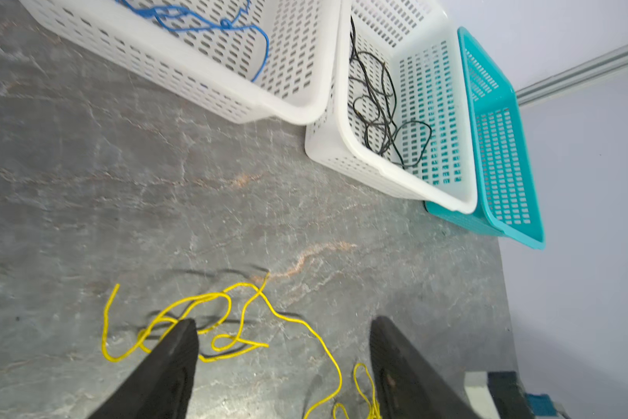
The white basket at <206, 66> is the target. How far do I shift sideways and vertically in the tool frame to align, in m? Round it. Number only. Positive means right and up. (-0.05, 0.08)
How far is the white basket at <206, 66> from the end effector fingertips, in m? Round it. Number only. 0.15
